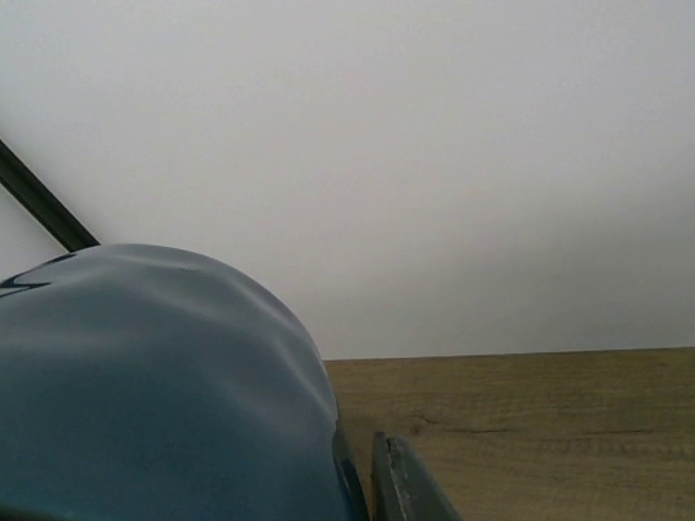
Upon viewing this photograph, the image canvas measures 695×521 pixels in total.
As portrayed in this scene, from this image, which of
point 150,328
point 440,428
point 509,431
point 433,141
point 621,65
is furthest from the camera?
point 440,428

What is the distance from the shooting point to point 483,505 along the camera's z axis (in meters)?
0.416

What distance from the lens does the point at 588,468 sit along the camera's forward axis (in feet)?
1.295

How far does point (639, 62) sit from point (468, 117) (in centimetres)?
10.9

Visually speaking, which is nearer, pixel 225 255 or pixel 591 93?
pixel 591 93

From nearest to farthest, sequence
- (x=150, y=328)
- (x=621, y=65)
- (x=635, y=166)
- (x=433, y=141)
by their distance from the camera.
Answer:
1. (x=150, y=328)
2. (x=621, y=65)
3. (x=635, y=166)
4. (x=433, y=141)

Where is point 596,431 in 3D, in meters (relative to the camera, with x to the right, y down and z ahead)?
(0.195, 0.133, 0.414)

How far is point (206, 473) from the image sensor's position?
0.061 m

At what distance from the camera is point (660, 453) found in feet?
1.231

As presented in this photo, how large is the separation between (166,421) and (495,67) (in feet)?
1.106

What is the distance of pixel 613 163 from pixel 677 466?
0.693 feet

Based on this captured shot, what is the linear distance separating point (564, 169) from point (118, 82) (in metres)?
0.400

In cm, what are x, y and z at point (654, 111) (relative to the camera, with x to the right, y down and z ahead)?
(18.5, -9.0, 32.4)

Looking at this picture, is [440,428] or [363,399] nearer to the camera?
[440,428]

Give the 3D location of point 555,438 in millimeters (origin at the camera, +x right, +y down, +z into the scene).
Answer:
(168, 143, 428)

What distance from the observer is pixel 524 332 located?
50.1cm

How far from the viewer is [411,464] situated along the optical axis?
0.078 m

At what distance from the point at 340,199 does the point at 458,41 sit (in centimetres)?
18.1

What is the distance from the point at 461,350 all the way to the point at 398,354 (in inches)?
3.30

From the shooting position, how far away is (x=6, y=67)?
1.812 feet

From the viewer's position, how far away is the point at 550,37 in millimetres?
321

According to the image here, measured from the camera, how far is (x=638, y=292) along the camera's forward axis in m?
0.418
